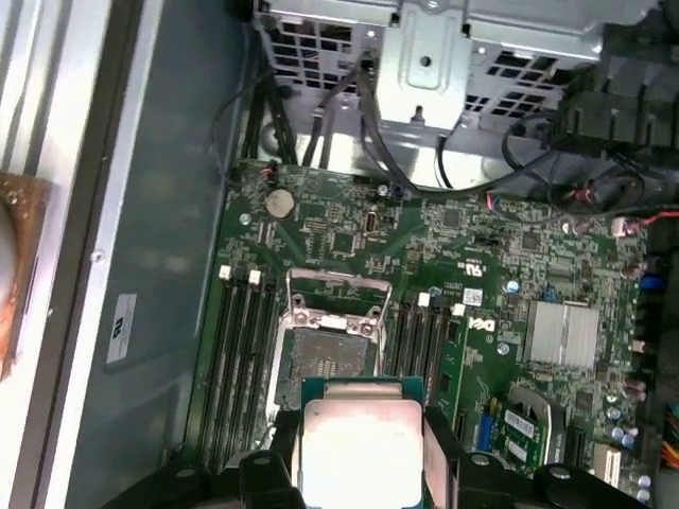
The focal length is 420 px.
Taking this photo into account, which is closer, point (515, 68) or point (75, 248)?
point (75, 248)

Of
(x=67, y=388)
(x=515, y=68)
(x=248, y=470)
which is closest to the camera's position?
(x=248, y=470)

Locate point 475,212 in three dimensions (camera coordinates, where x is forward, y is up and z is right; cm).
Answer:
(30.2, 3.3, 10.0)

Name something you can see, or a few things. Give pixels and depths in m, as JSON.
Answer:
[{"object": "cpu", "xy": [361, 446], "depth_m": 0.149}]

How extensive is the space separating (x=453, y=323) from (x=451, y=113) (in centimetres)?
13.3

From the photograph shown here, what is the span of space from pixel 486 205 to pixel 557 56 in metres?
0.103

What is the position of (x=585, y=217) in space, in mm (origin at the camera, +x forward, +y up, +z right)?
(299, 29, 178)

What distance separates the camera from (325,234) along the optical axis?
30.1 centimetres

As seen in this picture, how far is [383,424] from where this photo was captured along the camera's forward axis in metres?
0.149

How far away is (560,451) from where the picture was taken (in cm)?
22.3

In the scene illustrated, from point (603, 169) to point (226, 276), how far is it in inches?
10.94

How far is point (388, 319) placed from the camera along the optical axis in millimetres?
296

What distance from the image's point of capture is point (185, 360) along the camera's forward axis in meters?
0.276

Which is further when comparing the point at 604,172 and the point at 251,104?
the point at 251,104

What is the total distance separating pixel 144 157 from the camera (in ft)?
0.600

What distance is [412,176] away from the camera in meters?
0.318

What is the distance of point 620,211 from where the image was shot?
298 mm

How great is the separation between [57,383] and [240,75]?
0.770 feet
